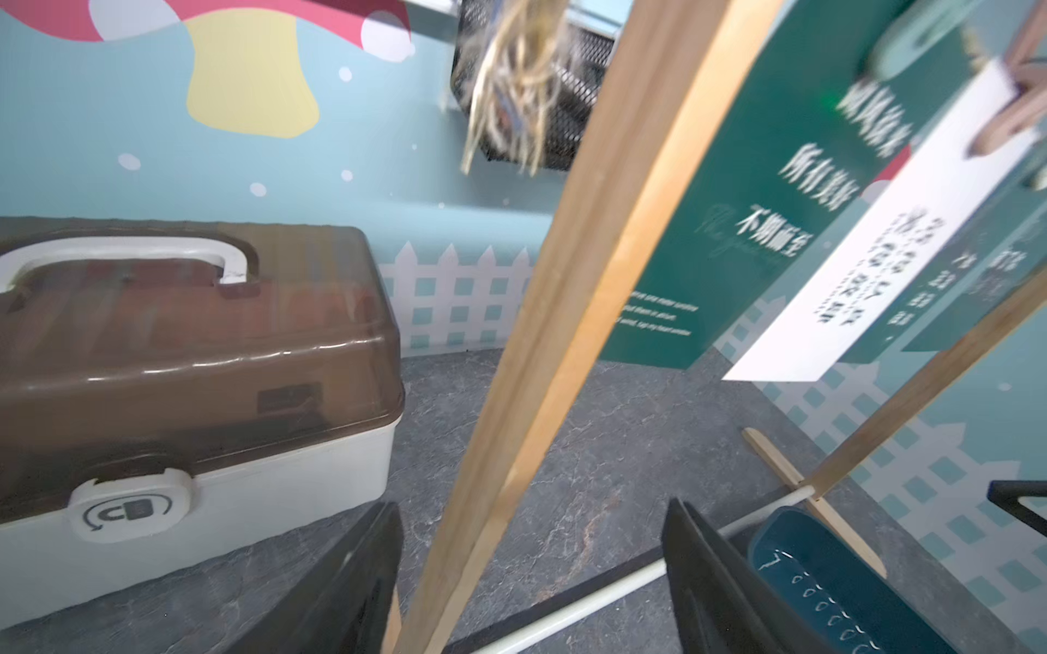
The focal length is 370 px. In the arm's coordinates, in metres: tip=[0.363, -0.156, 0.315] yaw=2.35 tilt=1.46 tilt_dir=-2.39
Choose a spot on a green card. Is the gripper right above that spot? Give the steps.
Green card: pixel (816, 128)
Spot straight below the gripper: below the image
Error right in the image ≈ 0.065 m
Error up in the image ≈ 0.072 m
Image right, in the arm's axes = (cos(yaw), sin(yaw)) = (cos(2.35), sin(2.35)) = (-0.703, 0.711)
Image up, in the arm's axes = (-sin(yaw), cos(yaw)) = (-0.711, -0.703)
Move = error right · image right + error up · image up = 0.065 · (-0.703, 0.711) + 0.072 · (-0.711, -0.703) = (-0.097, -0.004) m
Target = tip + move = (0.363, -0.156) + (-0.097, -0.004) = (0.266, -0.160) m
Length of the move = √((-0.097)² + (-0.004)²) = 0.097 m
Lined up (within 0.02 m)? 0.097 ≥ 0.02, so no
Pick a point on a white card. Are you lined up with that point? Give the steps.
White card: pixel (946, 180)
Spot straight below the gripper: below the image
Error right in the image ≈ 0.159 m
Error up in the image ≈ 0.108 m
Image right, in the arm's axes = (cos(yaw), sin(yaw)) = (cos(2.35), sin(2.35)) = (-0.703, 0.711)
Image up, in the arm's axes = (-sin(yaw), cos(yaw)) = (-0.711, -0.703)
Move = error right · image right + error up · image up = 0.159 · (-0.703, 0.711) + 0.108 · (-0.711, -0.703) = (-0.189, 0.037) m
Target = tip + move = (0.363, -0.156) + (-0.189, 0.037) = (0.174, -0.119) m
Length of the move = √((-0.189)² + 0.037²) = 0.193 m
Lined up (within 0.02 m)? 0.193 ≥ 0.02, so no
